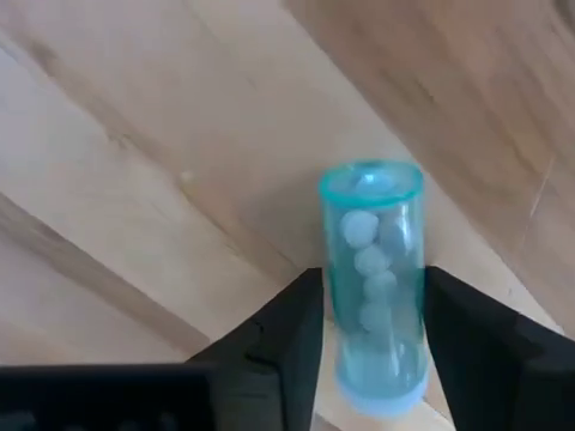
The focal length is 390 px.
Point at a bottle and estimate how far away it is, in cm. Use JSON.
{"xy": [373, 190], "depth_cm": 8.9}
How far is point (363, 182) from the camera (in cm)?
9.0
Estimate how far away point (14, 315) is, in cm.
12.3
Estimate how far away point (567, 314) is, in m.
0.113
